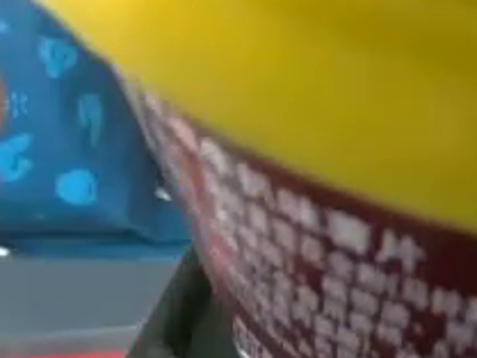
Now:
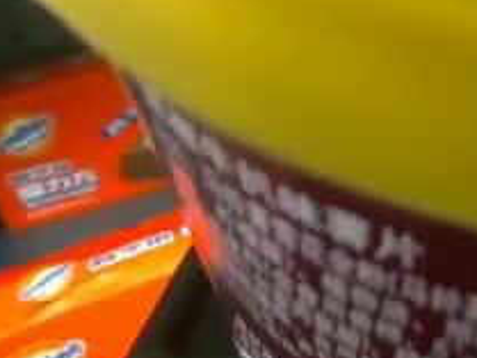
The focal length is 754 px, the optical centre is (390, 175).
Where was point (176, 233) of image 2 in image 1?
hidden
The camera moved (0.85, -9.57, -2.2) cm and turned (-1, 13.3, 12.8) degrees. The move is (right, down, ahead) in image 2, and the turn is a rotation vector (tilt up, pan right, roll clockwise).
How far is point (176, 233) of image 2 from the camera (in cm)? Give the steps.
Same point in image 1: hidden, so can't triangulate
Depth by eye ≈ 33.0 cm
